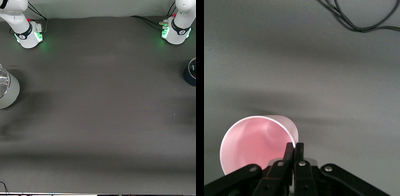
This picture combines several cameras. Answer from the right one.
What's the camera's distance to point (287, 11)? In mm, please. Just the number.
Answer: 278
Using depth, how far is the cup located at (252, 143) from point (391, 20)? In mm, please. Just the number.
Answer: 311
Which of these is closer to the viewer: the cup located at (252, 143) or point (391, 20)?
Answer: cup located at (252, 143)
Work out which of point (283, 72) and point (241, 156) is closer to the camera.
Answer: point (241, 156)
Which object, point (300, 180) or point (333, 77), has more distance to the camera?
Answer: point (333, 77)
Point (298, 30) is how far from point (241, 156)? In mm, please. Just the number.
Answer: 225
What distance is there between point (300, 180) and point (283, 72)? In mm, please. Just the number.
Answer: 224
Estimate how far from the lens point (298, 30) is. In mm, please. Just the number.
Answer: 283
